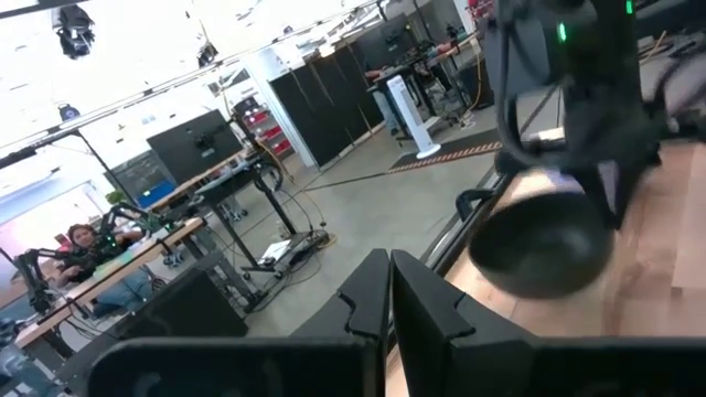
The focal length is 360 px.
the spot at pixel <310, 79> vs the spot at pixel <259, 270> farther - The spot at pixel <310, 79>
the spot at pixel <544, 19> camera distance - 0.24 meters
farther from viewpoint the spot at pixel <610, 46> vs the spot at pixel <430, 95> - The spot at pixel <430, 95>
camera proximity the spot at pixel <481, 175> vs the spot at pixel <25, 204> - The spot at pixel <481, 175>
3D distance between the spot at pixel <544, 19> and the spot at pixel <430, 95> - 4.45 meters
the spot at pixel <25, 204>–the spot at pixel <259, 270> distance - 2.66 meters
